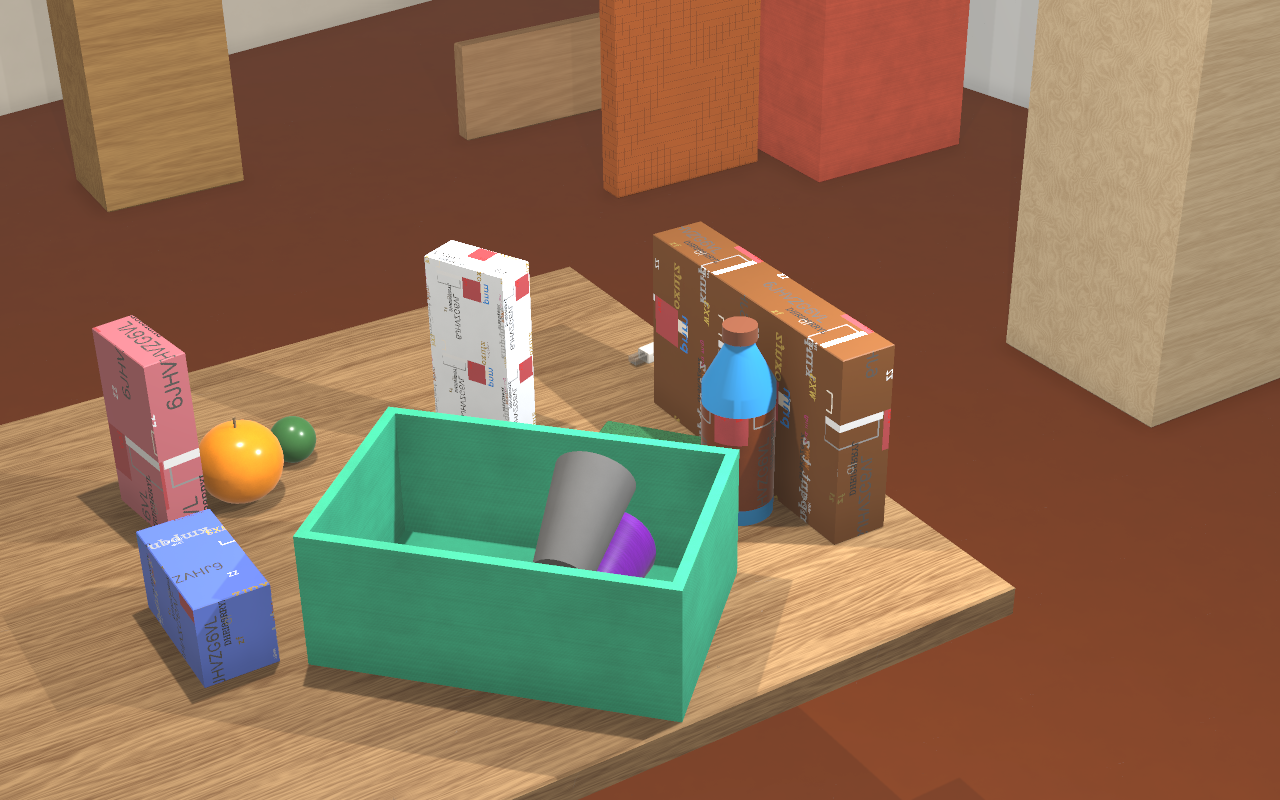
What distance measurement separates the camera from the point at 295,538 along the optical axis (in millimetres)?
1429

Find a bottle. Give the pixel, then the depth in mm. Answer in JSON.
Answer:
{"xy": [743, 415], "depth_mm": 1595}

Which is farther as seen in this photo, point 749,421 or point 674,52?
point 674,52

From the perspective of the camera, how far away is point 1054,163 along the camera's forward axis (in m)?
3.198

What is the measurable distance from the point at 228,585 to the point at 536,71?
118.43 inches

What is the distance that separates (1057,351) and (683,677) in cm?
206.1

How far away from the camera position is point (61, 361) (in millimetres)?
3421

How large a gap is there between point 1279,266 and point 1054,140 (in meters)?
0.430

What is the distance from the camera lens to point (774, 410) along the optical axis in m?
1.616

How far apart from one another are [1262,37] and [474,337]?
5.586ft

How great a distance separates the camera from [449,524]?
5.345 feet

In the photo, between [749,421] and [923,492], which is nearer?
[749,421]

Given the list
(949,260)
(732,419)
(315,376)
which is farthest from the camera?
(949,260)

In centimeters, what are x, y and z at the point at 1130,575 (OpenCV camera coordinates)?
(72.4, 25.9, 281.1)

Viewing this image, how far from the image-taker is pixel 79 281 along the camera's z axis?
12.149 feet

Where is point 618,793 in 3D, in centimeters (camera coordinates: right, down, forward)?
(-2.7, 49.8, 241.0)

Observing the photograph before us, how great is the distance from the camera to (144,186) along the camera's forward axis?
4.000m

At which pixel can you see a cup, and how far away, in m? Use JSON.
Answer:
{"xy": [583, 510], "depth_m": 1.452}

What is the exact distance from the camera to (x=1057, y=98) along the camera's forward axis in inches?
123.94
